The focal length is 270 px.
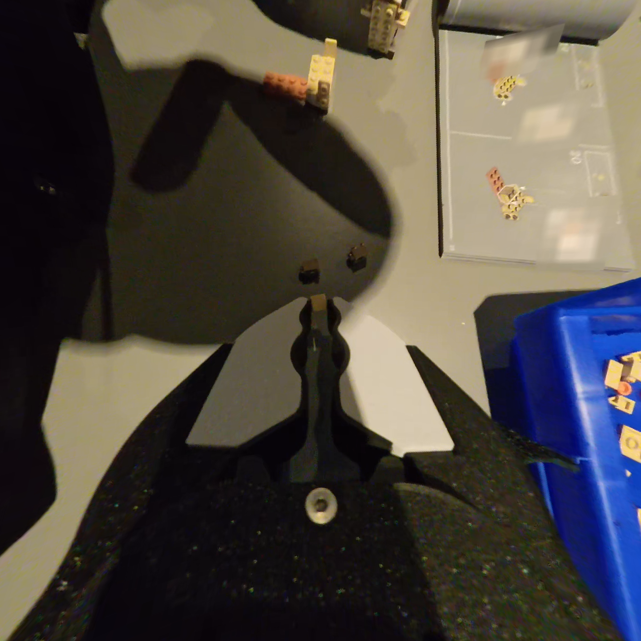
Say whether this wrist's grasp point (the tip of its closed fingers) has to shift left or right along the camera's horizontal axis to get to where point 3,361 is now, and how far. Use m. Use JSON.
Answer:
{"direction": "left", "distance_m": 0.162}

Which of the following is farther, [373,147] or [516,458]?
[373,147]

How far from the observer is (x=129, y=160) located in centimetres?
17.7

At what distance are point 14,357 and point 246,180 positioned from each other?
16.3cm

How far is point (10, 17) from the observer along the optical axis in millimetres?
120

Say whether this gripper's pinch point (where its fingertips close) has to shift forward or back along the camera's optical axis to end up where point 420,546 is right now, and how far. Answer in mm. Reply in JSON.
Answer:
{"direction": "back", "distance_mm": 99}

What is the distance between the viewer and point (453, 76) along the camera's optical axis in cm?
19.7

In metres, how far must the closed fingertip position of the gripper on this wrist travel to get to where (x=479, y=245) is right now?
0.11

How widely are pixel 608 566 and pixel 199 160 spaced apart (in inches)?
11.18

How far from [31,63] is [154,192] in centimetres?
6.9

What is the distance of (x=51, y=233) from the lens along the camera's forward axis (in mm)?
161

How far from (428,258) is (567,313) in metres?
0.08

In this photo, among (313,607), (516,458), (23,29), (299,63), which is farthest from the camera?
(299,63)

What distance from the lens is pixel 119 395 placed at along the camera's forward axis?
149mm

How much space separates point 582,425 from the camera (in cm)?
10.8

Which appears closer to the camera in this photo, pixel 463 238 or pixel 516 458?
pixel 516 458

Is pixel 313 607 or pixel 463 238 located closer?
pixel 313 607

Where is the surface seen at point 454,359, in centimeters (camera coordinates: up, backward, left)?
(-2.3, -16.2, -8.1)

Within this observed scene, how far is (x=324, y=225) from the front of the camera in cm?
17.5

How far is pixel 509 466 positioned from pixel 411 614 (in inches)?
1.49

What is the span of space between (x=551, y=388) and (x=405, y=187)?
0.14 metres

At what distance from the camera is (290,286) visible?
16.6cm

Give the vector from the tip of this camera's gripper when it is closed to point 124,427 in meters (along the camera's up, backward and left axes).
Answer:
(-0.068, -0.002, 0.107)

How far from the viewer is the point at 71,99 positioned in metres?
0.16

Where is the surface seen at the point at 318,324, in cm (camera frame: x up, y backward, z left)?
(-0.3, -16.2, 0.1)

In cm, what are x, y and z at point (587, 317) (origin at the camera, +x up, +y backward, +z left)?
(0.1, -11.5, -11.4)

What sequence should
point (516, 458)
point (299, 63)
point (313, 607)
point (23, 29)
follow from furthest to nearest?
point (299, 63), point (23, 29), point (516, 458), point (313, 607)
